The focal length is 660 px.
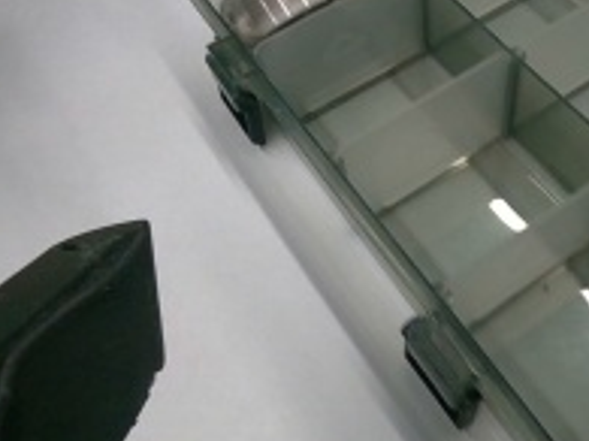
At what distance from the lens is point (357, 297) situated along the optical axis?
20.3 centimetres

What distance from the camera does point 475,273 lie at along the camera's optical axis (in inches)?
6.18

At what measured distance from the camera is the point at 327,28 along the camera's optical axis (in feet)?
0.696

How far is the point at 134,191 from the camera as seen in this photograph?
0.790 feet

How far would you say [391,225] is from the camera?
0.694 ft

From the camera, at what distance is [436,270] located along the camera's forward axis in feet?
0.656

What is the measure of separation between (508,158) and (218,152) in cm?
10.2

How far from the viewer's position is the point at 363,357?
193 mm

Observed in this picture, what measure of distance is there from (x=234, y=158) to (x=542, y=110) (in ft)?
0.355

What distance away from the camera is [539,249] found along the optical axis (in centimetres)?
16.9

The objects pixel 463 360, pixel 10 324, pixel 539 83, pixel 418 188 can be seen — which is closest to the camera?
pixel 10 324

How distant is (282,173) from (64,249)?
0.148 meters

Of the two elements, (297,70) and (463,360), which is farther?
(297,70)

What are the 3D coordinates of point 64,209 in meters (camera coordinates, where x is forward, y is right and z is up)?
(0.243, -0.077, 0.004)

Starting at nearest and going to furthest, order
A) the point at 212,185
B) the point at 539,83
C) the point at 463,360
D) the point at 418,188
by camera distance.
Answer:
the point at 463,360, the point at 539,83, the point at 418,188, the point at 212,185

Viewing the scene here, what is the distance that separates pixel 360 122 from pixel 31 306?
17.5 cm

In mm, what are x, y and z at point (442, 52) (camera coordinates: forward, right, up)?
(230, 53, 60)

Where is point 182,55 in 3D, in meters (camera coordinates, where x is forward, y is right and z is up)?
(0.271, -0.043, 0.066)

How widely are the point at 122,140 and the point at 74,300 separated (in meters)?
0.188

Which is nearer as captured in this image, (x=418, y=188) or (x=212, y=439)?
(x=212, y=439)

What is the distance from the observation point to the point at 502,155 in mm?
214

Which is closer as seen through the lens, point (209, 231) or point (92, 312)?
point (92, 312)
